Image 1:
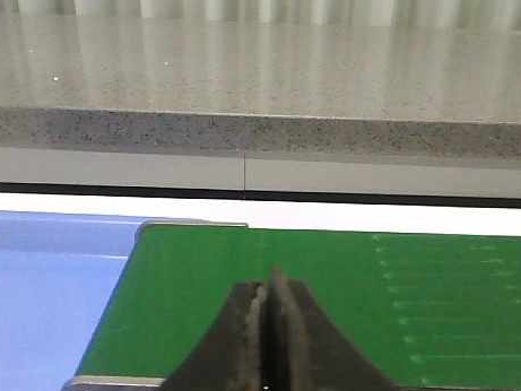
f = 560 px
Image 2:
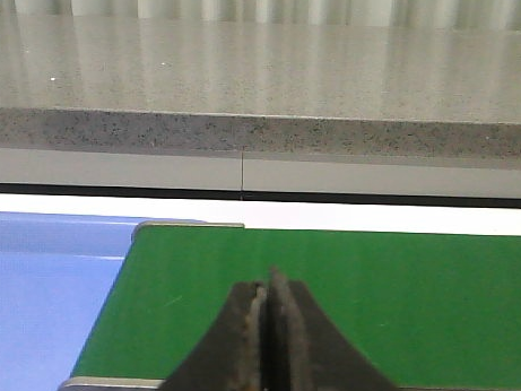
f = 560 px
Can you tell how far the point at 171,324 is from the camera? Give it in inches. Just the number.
11.9
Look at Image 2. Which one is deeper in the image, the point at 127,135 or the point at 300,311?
point at 127,135
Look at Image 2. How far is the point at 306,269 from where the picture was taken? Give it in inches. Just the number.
13.8
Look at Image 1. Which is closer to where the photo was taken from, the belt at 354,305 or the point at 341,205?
belt at 354,305
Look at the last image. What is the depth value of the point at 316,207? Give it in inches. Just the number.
22.6
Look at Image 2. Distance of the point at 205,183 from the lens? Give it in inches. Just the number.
23.1
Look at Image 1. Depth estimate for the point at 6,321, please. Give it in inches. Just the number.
15.6
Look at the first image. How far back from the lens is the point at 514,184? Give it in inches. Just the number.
22.7
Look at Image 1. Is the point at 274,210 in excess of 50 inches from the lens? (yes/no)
no
